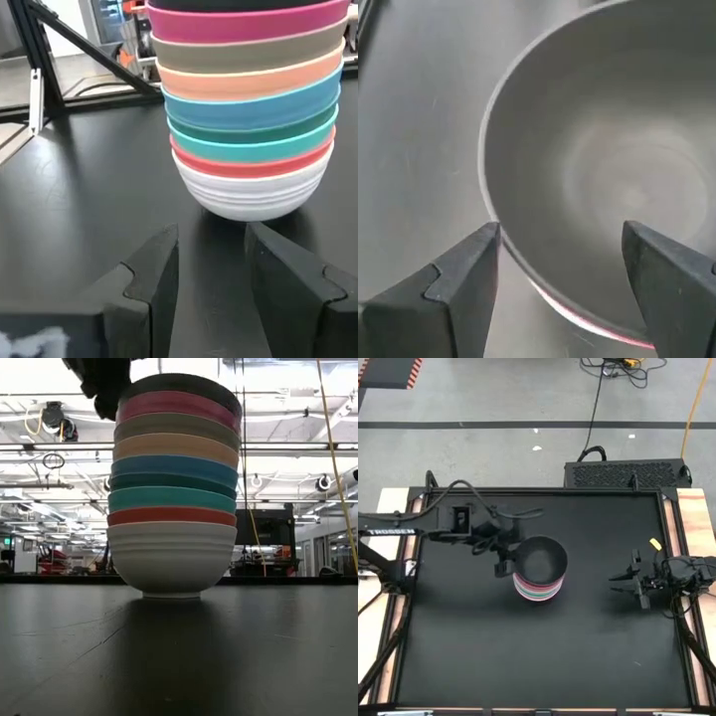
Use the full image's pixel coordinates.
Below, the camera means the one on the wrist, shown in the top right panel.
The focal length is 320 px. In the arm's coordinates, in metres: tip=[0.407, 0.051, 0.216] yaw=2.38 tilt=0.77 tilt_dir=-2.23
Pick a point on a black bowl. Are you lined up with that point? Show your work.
Black bowl: pixel (649, 170)
Where the gripper would land if it went straight down: (567, 292)
Error right in the picture: about 0.052 m
Error up in the picture: about 0.056 m
Picture right, in the arm's axes = (cos(yaw), sin(yaw)) = (cos(2.38), sin(2.38)) = (-0.724, 0.690)
Picture up, in the arm's axes = (-sin(yaw), cos(yaw)) = (-0.690, -0.724)
Move = error right * picture right + error up * picture up = 0.052 * (-0.724, 0.690) + 0.056 * (-0.690, -0.724) = (-0.076, -0.005) m
Target = tip + move = (0.407, 0.051) + (-0.076, -0.005) = (0.331, 0.046) m
Distance to move = sqrt((-0.076)^2 + (-0.005)^2) = 0.076 m
Lined up (within 0.02 m)? 0.076 >= 0.02, so no
